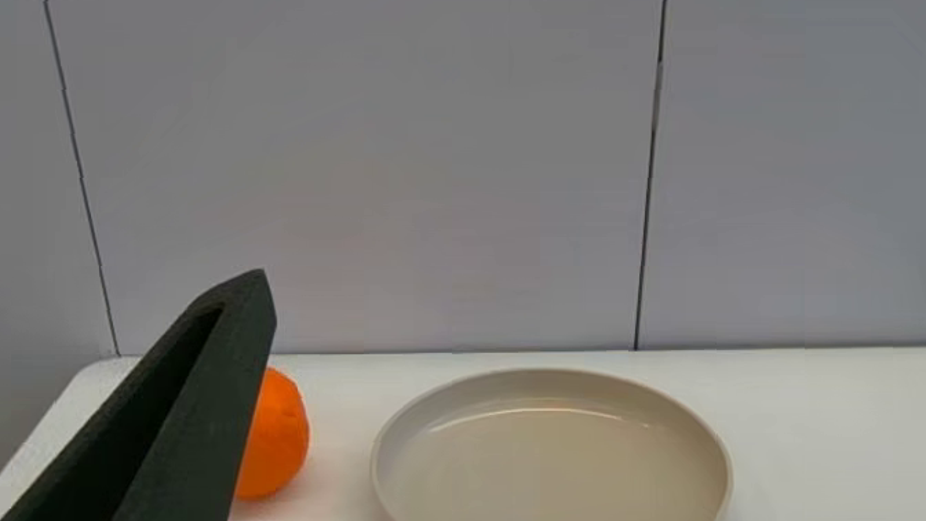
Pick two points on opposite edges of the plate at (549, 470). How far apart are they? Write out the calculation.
Actual span ≈ 20.4 cm
Opposite edges: (374, 486), (729, 486)
Span in the image = 729 − 374 = 355 px
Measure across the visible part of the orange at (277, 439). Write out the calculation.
Actual span ≈ 6.8 cm
Opposite edges: (263, 496), (293, 383)
Span in the image = √((293 − 263)² + (496 − 383)²) = 117 px
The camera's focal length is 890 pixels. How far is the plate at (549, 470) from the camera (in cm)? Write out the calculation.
Distance = focal length × actual span ÷ span in the image = 890 × 20.4 ÷ 355 = 51.1 cm
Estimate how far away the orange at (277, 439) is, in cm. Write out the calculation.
Distance = focal length × actual span ÷ span in the image = 890 × 6.8 ÷ 117 = 51.7 cm
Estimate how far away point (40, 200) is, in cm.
60.9
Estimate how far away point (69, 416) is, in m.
0.60
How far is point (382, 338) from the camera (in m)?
0.69
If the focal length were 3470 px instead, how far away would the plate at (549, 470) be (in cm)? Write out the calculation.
Distance = focal length × actual span ÷ span in the image = 3470 × 20.4 ÷ 355 = 199.4 cm
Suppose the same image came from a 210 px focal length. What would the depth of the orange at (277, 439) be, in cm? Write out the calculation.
Distance = focal length × actual span ÷ span in the image = 210 × 6.8 ÷ 117 = 12.2 cm
